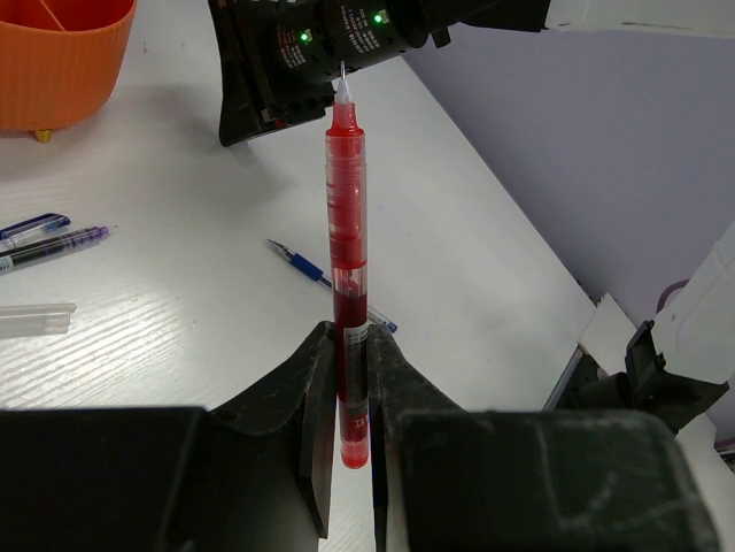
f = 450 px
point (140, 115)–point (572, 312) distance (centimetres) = 57.9
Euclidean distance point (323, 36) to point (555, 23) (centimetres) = 13.9
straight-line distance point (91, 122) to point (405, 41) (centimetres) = 24.2
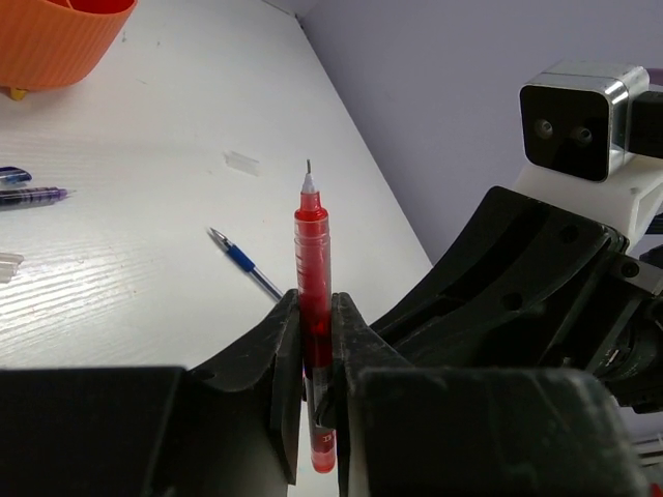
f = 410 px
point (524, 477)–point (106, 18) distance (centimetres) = 34.2
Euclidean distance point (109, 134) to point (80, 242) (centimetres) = 11.1
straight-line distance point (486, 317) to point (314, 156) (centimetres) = 49.0
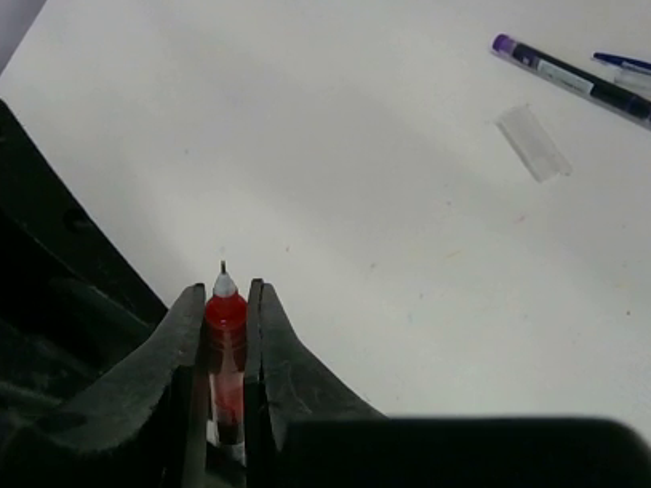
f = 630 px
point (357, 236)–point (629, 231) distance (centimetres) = 13.6
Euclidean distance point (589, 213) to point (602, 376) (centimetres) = 7.5
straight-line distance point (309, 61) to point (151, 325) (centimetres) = 28.0
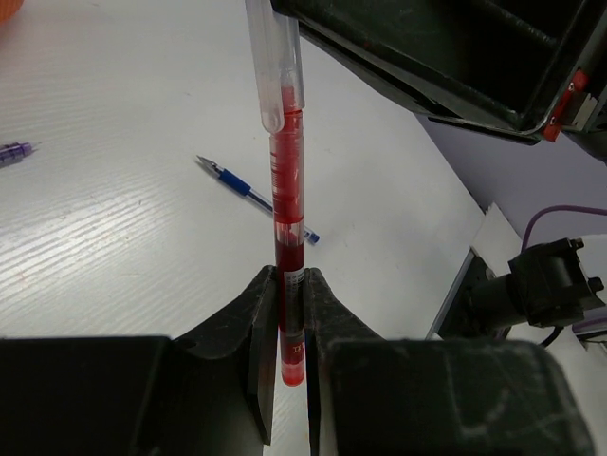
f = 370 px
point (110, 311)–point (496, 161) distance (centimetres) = 67.2
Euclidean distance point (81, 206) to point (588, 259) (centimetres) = 46.5
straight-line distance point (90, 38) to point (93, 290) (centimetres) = 21.9
